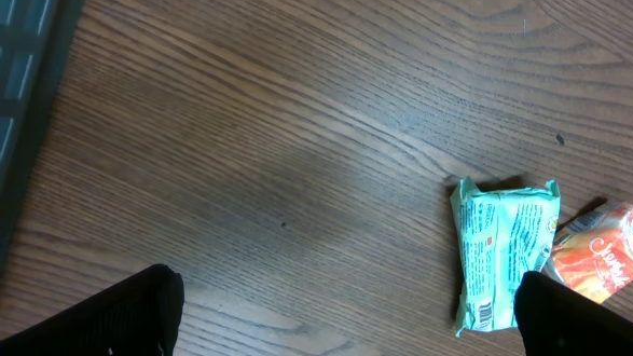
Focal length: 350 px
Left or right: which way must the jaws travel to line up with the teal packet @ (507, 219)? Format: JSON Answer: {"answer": "right"}
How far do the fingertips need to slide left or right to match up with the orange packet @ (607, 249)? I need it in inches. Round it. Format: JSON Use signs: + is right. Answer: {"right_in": 7}
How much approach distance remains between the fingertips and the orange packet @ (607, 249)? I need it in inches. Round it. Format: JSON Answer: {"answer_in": 5}
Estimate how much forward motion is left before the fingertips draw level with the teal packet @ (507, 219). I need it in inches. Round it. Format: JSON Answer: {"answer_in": 5}
